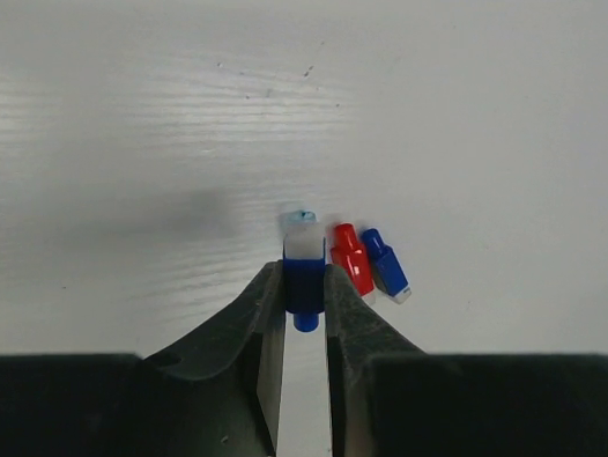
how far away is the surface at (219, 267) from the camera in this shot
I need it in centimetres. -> About 18.4 cm.
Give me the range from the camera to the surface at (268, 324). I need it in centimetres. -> It's roughly 10.0 cm from the lens.
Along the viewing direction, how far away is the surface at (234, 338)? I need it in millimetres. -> The depth is 86 mm.
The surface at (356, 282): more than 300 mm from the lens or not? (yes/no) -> No
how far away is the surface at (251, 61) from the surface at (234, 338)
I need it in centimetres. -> My estimate is 11.7 cm.
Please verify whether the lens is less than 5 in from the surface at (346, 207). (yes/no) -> No
